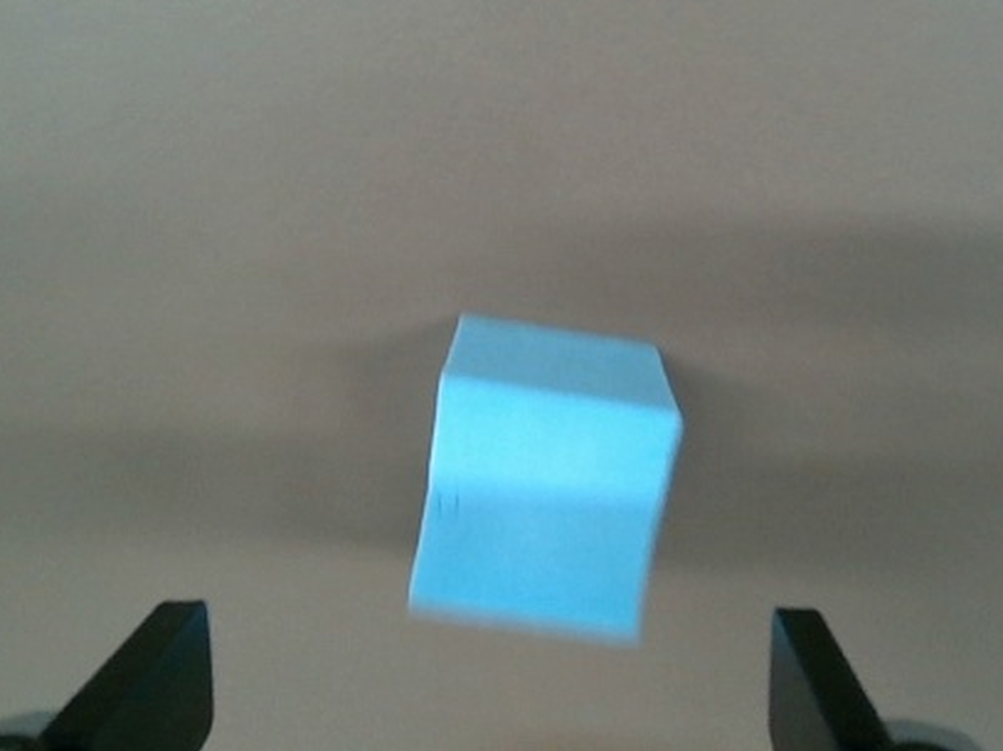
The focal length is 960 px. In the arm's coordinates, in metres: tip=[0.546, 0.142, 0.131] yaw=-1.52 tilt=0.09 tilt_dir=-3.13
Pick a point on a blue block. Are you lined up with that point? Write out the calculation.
Blue block: pixel (560, 424)
Spot straight below the gripper: (517, 463)
Offset right in the picture ≈ 0.010 m
Offset up in the picture ≈ 0.009 m
Picture right, in the arm's axes = (cos(yaw), sin(yaw)) = (cos(-1.52), sin(-1.52)) = (0.051, -0.999)
Picture up, in the arm's axes = (-sin(yaw), cos(yaw)) = (0.999, 0.051)
Move = offset right × picture right + offset up × picture up = 0.010 × (0.051, -0.999) + 0.009 × (0.999, 0.051) = (0.010, -0.010) m
Target = tip + move = (0.546, 0.142) + (0.010, -0.010) = (0.556, 0.132) m
Length of the move = √(0.010² + (-0.010)²) = 0.014 m
Lined up (within 0.02 m)? 0.014 < 0.02, so yes
